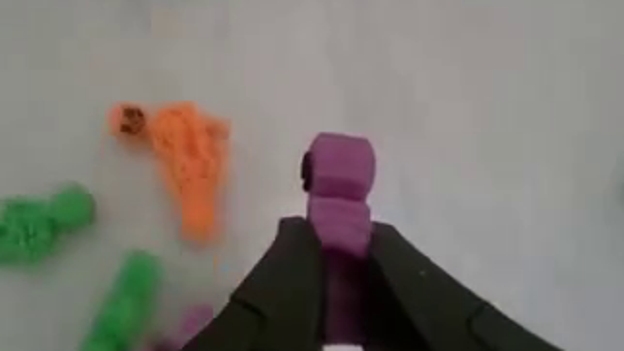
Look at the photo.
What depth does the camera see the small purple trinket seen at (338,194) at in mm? It's 109 mm away.
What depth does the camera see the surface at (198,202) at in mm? It's 191 mm away.
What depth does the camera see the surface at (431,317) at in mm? It's 74 mm away.
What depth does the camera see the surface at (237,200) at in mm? It's 195 mm away.
